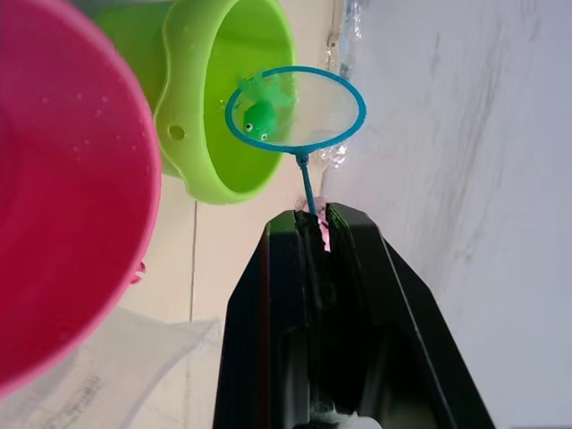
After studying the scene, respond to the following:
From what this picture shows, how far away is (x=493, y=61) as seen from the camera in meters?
0.517

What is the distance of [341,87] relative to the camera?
0.637 ft

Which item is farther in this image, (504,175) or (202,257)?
(504,175)

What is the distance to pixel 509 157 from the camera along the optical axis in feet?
1.767

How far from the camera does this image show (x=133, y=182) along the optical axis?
14.1cm

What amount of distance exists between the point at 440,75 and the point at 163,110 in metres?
0.524

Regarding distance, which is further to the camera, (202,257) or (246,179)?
(202,257)

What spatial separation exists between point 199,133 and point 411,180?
0.520m

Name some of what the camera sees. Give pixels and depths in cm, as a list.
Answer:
- green fish (260, 115): 16.8 cm

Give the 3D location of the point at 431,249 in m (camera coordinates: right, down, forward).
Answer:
(0.262, 0.069, 0.627)

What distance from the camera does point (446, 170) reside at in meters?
0.583

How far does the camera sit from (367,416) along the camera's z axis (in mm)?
62

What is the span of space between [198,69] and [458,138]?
52.7 cm

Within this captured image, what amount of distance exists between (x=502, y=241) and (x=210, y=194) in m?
0.568

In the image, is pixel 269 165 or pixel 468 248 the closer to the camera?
pixel 269 165

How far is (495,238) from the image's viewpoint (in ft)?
1.907

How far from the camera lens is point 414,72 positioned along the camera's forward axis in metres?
0.559

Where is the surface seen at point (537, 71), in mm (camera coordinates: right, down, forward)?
(354, -196, 486)
